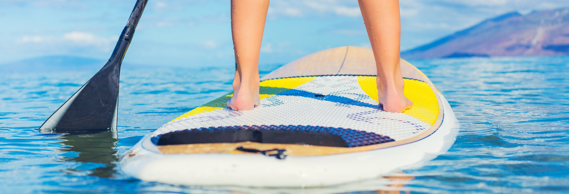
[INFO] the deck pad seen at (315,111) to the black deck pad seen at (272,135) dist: 27.4 cm
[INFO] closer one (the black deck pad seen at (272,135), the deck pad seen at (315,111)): the black deck pad
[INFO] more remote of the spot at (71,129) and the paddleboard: the spot at (71,129)
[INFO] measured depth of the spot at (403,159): 97.8 cm
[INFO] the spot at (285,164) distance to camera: 86.8 cm
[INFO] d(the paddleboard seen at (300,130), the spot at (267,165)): 12.0 cm
